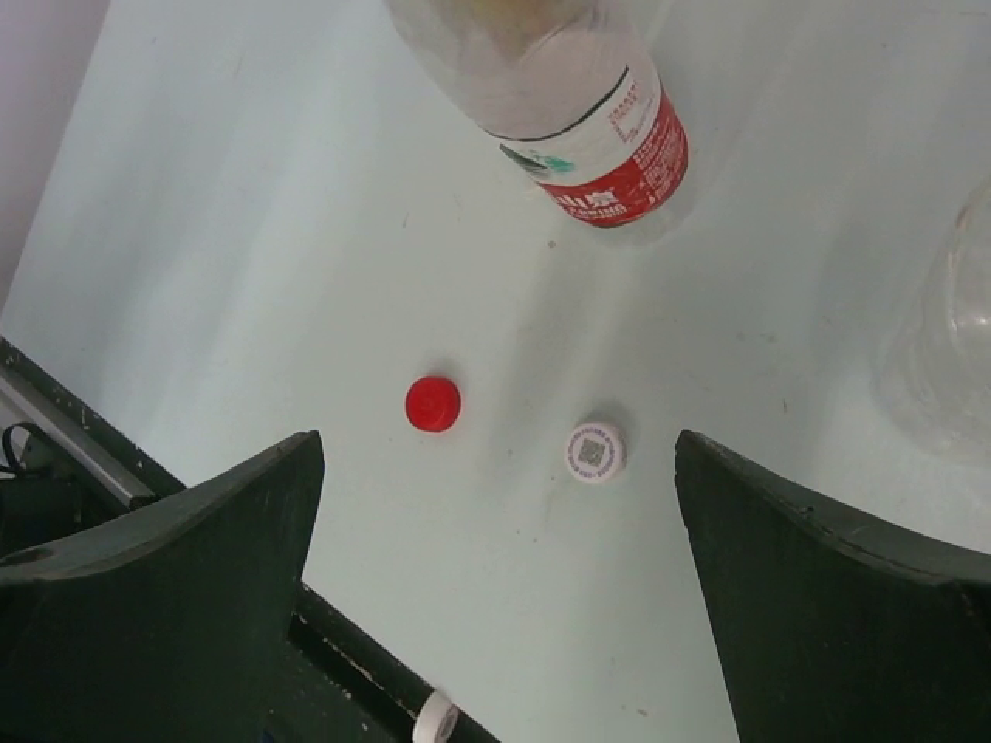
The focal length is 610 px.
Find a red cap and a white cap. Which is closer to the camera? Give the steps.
Red cap: pixel (431, 398), depth ≈ 34.0 cm
White cap: pixel (596, 449), depth ≈ 29.0 cm
Depths: 29.0 < 34.0
Closer to the camera: white cap
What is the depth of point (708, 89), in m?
0.298
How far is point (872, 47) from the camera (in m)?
0.265
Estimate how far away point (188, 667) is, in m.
0.087
